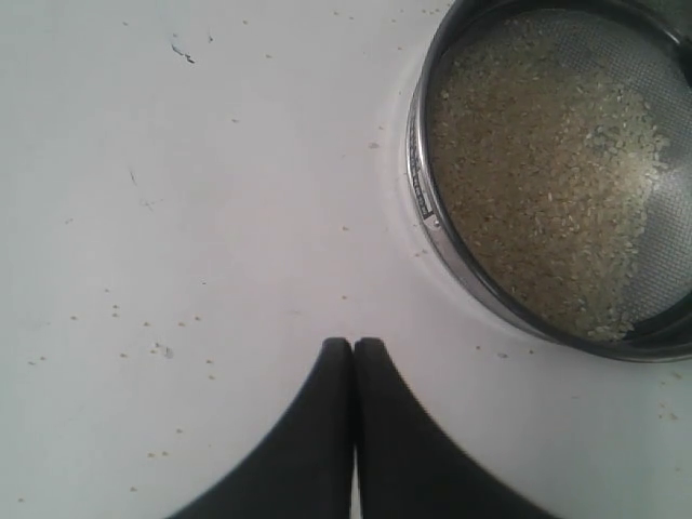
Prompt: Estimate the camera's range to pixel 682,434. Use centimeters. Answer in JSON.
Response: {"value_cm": 27.1}

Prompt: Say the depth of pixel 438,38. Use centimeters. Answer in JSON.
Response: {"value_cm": 24.3}

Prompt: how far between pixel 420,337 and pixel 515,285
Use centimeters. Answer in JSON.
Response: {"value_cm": 5.4}

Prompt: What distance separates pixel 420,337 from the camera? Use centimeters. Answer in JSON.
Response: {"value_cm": 26.2}

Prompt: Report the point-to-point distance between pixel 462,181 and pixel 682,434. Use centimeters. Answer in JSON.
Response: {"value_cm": 16.9}

